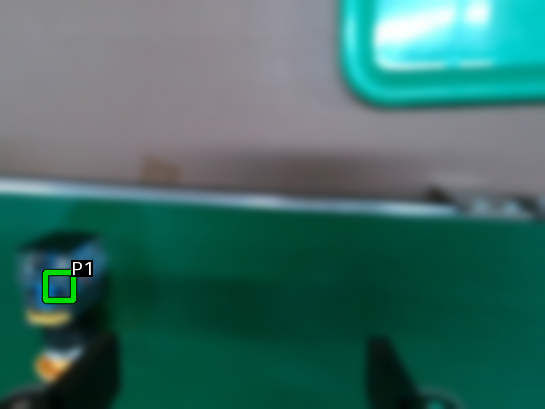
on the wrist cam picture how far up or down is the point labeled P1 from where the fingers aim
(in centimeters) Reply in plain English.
Offset is 0.7 cm up.

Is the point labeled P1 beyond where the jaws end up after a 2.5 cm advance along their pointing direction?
Yes

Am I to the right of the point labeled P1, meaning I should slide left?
Yes

